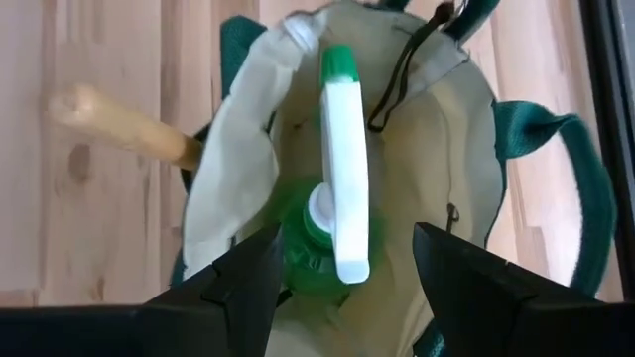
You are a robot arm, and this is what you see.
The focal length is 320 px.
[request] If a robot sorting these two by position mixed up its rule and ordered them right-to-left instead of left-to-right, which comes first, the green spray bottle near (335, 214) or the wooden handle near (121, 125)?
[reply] the green spray bottle
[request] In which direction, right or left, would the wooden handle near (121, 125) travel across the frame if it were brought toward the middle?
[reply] right
